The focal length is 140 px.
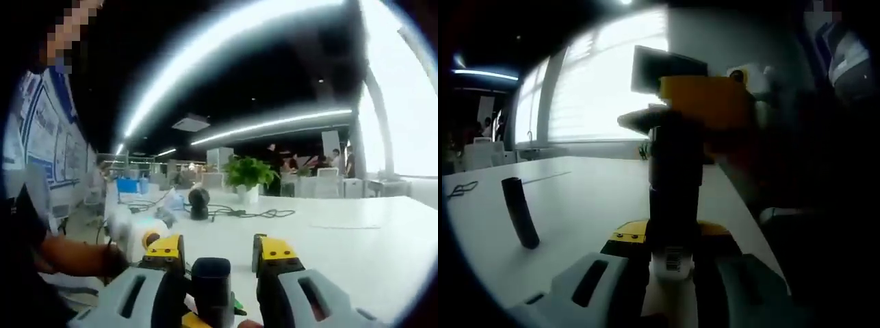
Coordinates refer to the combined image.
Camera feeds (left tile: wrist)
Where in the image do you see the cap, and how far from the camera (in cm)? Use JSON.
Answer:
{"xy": [211, 277], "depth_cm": 7.2}

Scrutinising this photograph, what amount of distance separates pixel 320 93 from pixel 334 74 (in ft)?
2.27

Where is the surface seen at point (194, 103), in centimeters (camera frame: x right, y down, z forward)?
(-73.3, -151.5, 309.8)

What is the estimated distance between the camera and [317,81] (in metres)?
2.06

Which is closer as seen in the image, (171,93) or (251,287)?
(251,287)

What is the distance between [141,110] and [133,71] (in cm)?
136.5

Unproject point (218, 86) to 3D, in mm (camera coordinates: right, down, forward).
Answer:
(-160, -1627, 2525)

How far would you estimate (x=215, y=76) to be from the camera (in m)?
2.26

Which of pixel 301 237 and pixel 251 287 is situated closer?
pixel 251 287

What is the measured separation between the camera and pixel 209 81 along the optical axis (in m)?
2.39

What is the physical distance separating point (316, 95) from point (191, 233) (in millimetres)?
3558

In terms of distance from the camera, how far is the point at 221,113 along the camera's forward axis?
3.63 meters

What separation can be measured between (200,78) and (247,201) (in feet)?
7.79

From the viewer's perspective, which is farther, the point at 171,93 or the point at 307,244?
the point at 171,93

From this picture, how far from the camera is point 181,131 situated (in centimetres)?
454.3

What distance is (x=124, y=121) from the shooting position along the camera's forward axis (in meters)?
3.26

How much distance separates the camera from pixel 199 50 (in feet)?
5.23

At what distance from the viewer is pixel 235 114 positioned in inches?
146.62
